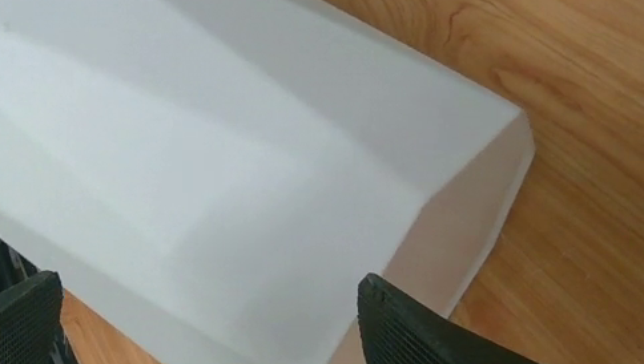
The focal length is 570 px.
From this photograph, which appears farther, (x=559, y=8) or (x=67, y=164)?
(x=559, y=8)

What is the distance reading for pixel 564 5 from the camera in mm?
315

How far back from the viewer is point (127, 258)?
194mm

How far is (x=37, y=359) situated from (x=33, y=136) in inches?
4.52

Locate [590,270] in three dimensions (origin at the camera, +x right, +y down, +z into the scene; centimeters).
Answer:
(12.0, 4.1, 28.2)

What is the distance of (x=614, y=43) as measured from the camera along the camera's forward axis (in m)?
0.300

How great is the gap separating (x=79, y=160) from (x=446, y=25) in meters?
0.227

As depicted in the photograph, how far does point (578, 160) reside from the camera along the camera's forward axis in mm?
295

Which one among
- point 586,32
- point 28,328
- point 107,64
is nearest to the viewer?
point 28,328

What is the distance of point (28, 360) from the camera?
11.5 cm

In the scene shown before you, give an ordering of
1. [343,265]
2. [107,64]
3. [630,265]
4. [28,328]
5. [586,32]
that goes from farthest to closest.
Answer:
[586,32]
[630,265]
[107,64]
[343,265]
[28,328]

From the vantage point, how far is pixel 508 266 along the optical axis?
0.978 feet

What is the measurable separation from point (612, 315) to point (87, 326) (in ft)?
1.178

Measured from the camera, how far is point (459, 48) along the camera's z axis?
1.104 ft

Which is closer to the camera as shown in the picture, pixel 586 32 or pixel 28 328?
pixel 28 328

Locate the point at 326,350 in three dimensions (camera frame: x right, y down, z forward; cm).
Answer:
(0.1, 5.0, 17.1)

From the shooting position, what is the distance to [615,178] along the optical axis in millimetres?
286

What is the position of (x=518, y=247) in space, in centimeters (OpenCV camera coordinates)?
(9.4, 3.3, 29.8)

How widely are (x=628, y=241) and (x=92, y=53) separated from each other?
24.3cm

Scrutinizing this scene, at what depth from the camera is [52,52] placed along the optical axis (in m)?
0.207

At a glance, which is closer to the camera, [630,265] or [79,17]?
[79,17]

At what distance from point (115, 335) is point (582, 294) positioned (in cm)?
31.6

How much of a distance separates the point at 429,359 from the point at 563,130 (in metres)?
0.231
